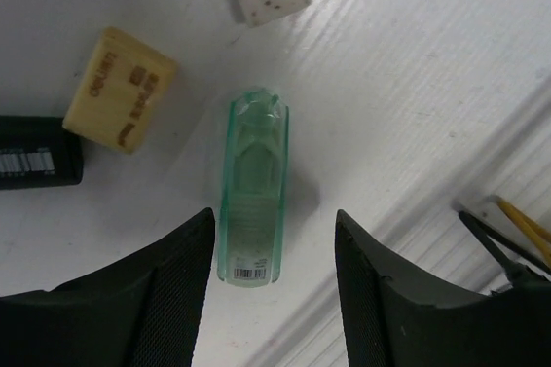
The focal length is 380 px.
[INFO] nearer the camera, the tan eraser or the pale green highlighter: The tan eraser
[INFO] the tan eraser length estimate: 0.034 m
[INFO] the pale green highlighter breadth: 0.023 m
